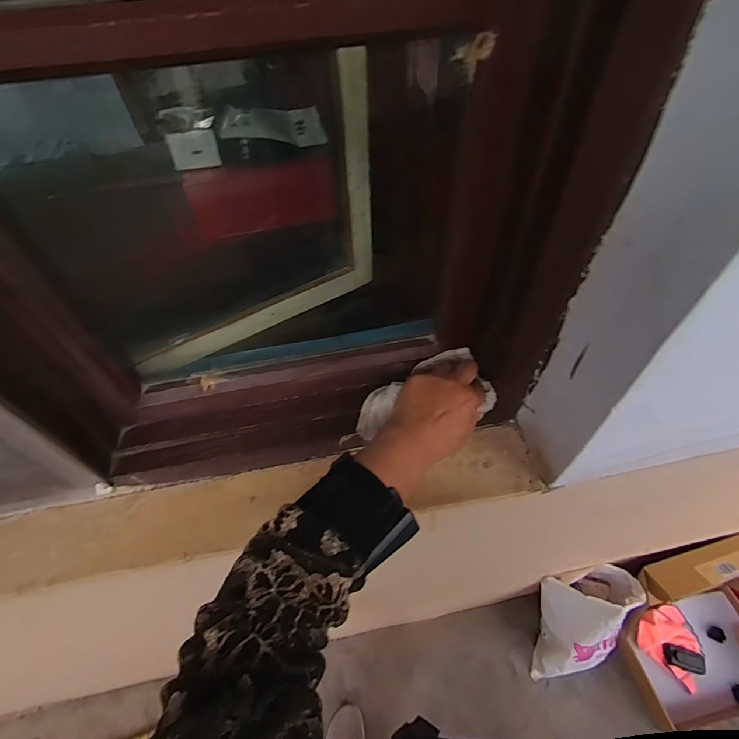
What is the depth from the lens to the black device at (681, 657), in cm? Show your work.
Opposite edges: (662, 651), (705, 666)
Physical size parallel to the image plane ≈ 12.5 cm
Size in the image = √((705 − 662)² + (666 − 651)²) = 46 px
Focal length ≈ 400 px
Distance from the camera = focal length × physical size ÷ size in the image = 400 × 12.5 ÷ 46 = 108.7 cm
